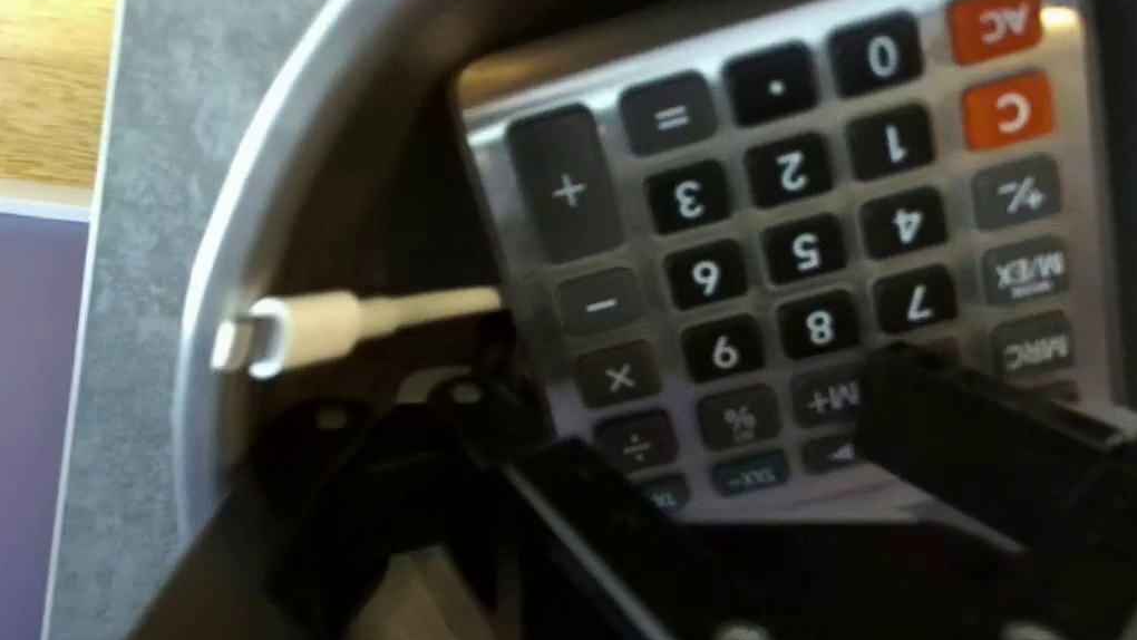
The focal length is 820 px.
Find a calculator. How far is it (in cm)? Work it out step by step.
Position in the image: (768, 213)
Edge pixels: (530, 348), (1098, 182)
Size in pixels = sqrt((1098 - 530)^2 + (348 - 182)^2) = 592 px
Real size: about 9.7 cm
Depth = focal length * real size / size in pixels = 820 * 9.7 / 592 = 13.4 cm
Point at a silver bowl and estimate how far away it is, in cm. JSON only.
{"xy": [268, 142], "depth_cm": 10.2}
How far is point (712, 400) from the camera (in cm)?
14.1
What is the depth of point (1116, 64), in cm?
14.7
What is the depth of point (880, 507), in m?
0.14
